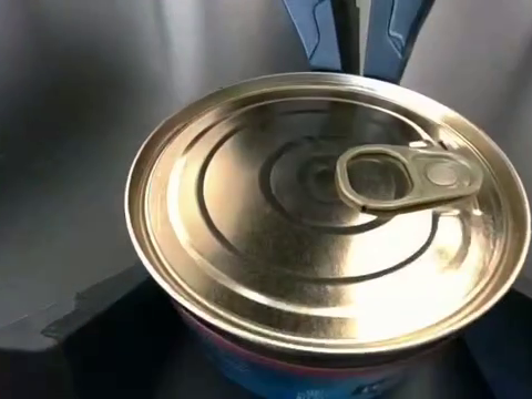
please estimate depth for the gold pull-tab lid at [444, 177]
(in cm) 8.0 cm.
Tell me the distance from the viewpoint to the can at [328, 208]. (in cm) 7.9 cm.
Length of the gold pull-tab lid at [444, 177] (longest side) (cm)? 3.3 cm.
